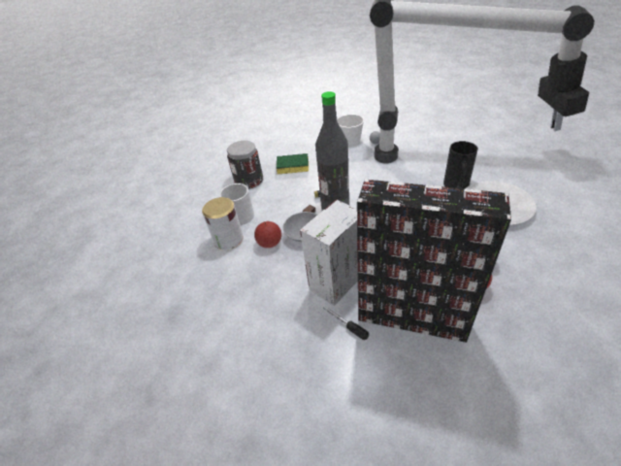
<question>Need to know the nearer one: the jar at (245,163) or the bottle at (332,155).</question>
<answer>The bottle</answer>
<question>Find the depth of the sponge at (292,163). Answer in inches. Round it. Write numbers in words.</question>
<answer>Forty-four inches</answer>
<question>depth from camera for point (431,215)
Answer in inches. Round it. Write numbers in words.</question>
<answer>Twenty inches</answer>
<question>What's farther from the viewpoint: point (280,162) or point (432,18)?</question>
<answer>Point (280,162)</answer>
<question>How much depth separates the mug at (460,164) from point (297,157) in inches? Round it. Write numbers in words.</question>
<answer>Eight inches</answer>
